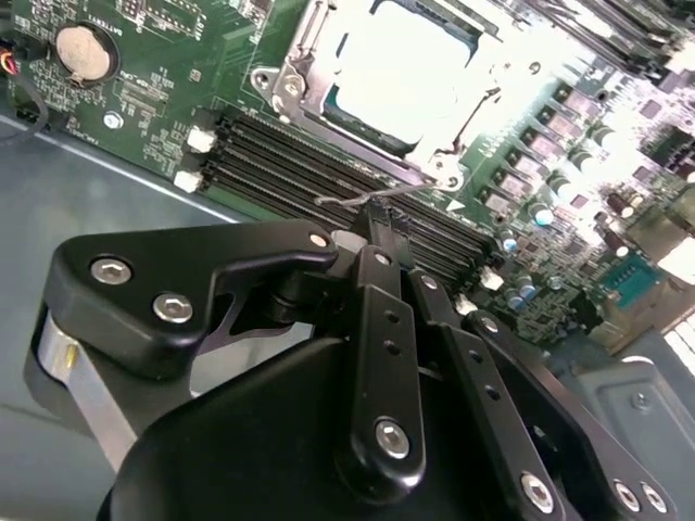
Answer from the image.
(1) whats closer to the camera the spot at (88, 292) or the spot at (573, 241)
Solution: The spot at (88, 292)
(2) I'd like to know which is nearer the camera: the spot at (160, 375) or the spot at (580, 372).
Solution: The spot at (160, 375)
(3) how far away is the spot at (683, 337) from the camera in this shot
Solution: 19.0 centimetres
